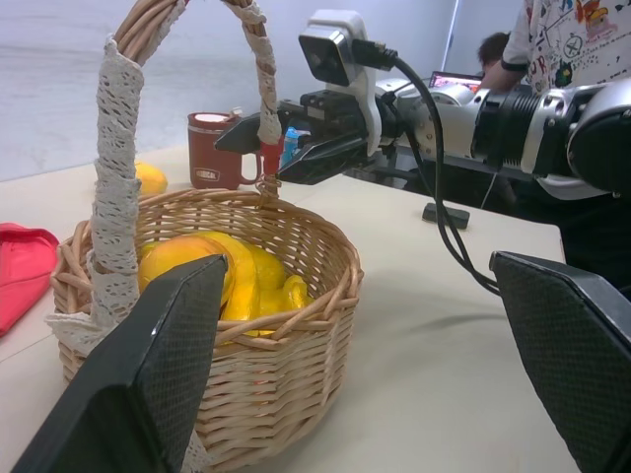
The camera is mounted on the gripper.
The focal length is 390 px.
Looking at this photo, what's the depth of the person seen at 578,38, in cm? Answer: 72.8 cm
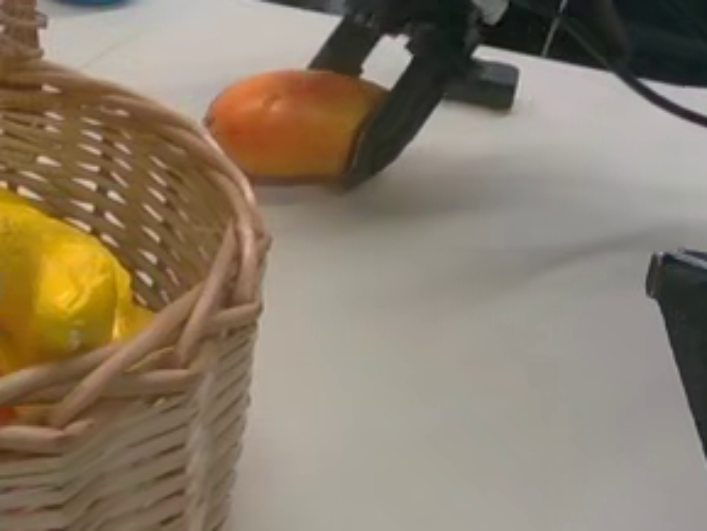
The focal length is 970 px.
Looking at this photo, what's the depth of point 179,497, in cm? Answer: 22.4 cm
